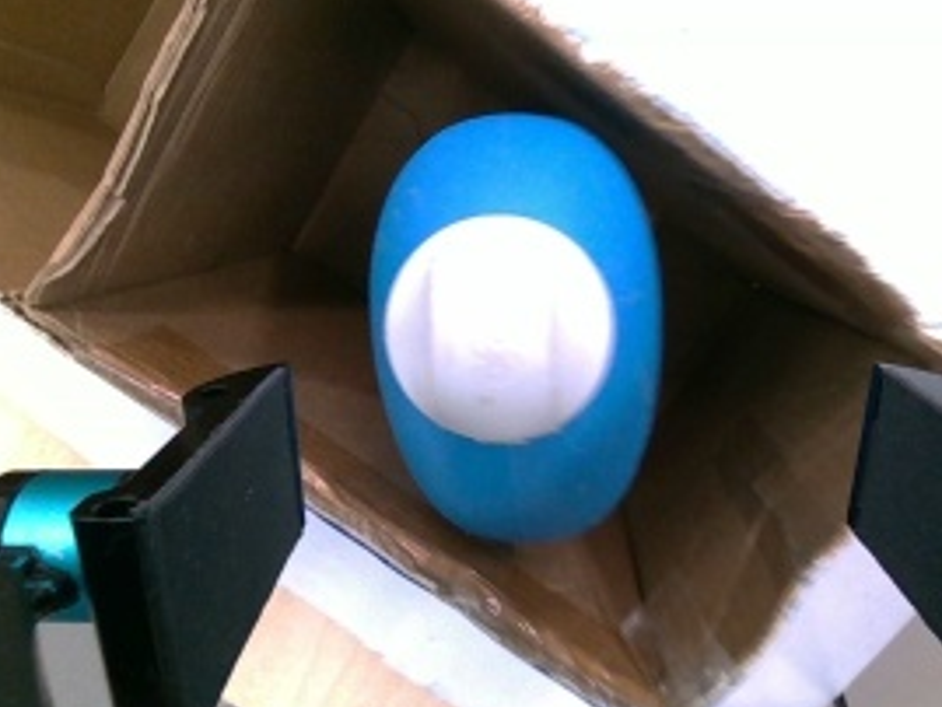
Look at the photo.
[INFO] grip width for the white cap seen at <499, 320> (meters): 0.03
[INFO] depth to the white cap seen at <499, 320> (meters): 0.10
